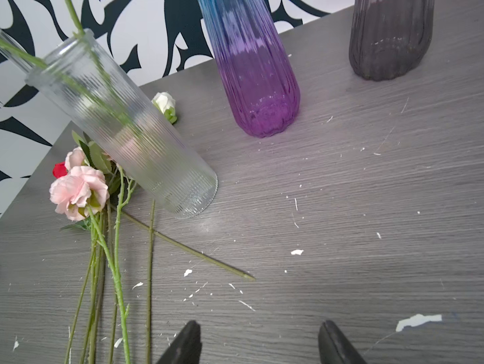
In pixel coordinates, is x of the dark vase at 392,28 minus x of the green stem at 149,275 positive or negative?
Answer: positive
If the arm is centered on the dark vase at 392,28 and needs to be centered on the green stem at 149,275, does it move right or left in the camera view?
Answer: left
